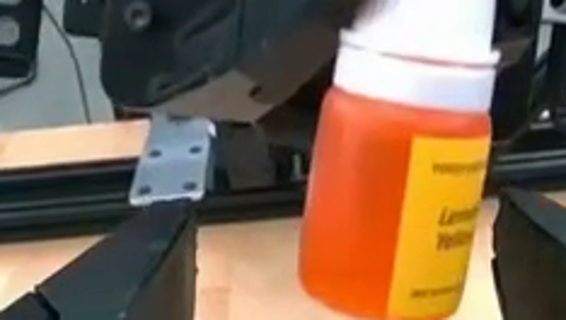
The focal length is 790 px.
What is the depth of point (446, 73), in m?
0.076
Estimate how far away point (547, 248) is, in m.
0.087
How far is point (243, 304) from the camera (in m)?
0.429
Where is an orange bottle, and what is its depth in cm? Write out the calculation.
Location: (400, 144)
Endpoints: (334, 78), (486, 106)
Apparent size = sqrt((486 - 334)^2 + (106 - 78)^2) = 155 px
Actual size: about 1.5 cm
Depth = focal length * actual size / apparent size = 790 * 1.5 / 155 = 7.6 cm
